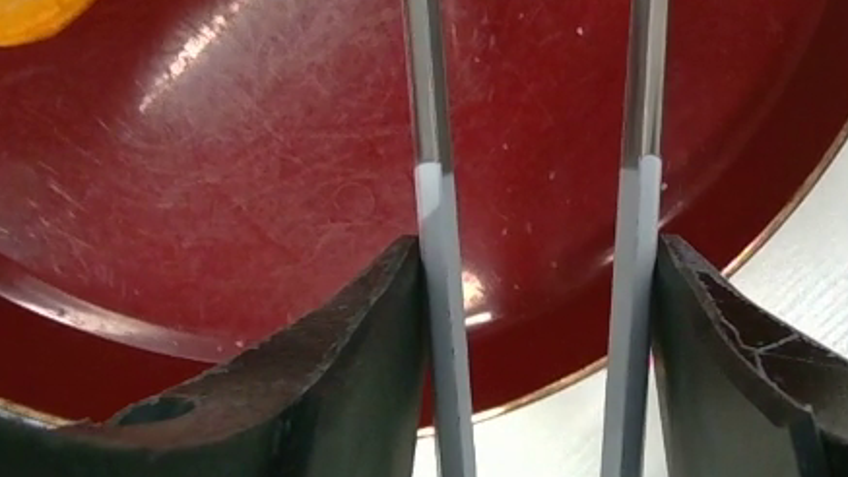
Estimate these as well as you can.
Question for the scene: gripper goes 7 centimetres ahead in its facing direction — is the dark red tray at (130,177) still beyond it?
No.
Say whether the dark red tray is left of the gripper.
Yes.
